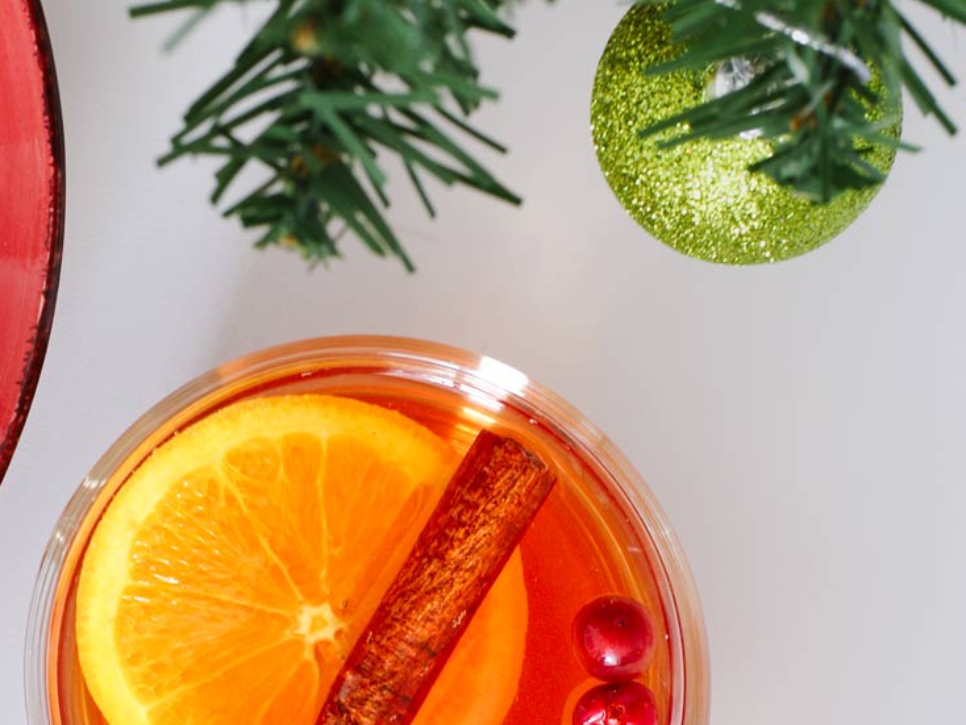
What distance separates the glittery green ornament at pixel x=706, y=167 from the camera? Use a full sentence. -> The camera sees the glittery green ornament at pixel x=706, y=167 at a depth of 34.1 cm.
What distance separates pixel x=311, y=437 from the camera? Use a full sentence. -> The camera sees pixel x=311, y=437 at a depth of 37.4 cm.
What distance separates pixel x=469, y=405 from the camera? Use a full sentence. -> The camera sees pixel x=469, y=405 at a depth of 38.5 cm.
What distance separates pixel x=907, y=580 from the camera? Use a full sentence. -> The camera sees pixel x=907, y=580 at a depth of 39.6 cm.
